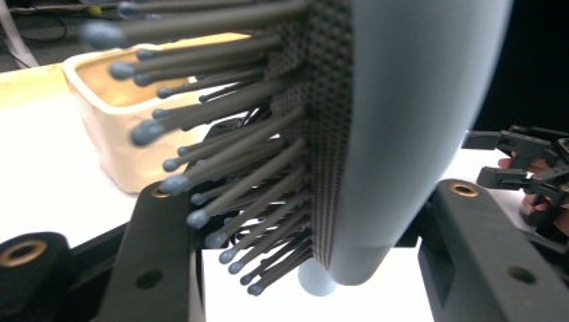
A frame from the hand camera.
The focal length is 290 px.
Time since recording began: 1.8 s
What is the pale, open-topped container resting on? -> The container is resting on a white tabletop.
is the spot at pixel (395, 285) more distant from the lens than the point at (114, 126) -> Yes
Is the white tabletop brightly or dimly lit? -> The white tabletop is very brightly lit, so it looks washed out.
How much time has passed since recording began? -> 1.8 s have passed since recording began.
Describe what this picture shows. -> A pale blue-grey hairbrush with dark bristles is seen close up between dark gripper fingers, above a white table with a pale open container on it.
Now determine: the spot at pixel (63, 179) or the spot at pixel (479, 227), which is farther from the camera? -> The spot at pixel (63, 179) is further.
